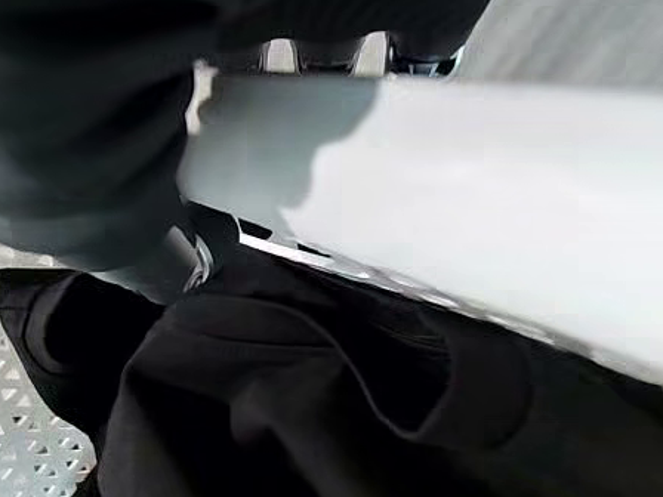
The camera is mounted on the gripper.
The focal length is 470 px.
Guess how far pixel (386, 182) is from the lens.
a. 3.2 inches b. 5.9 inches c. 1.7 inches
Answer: a
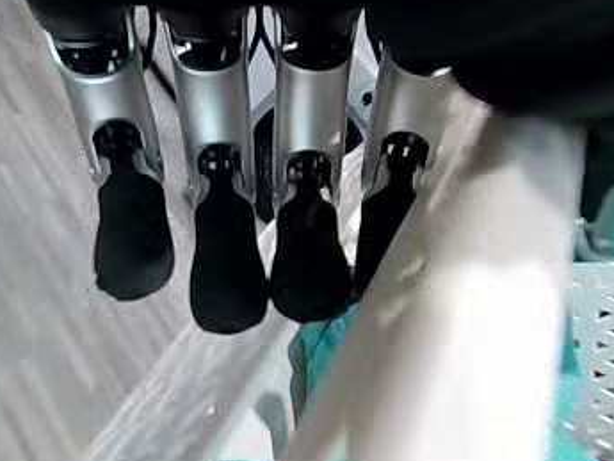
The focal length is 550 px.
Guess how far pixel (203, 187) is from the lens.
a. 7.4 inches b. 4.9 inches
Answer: b
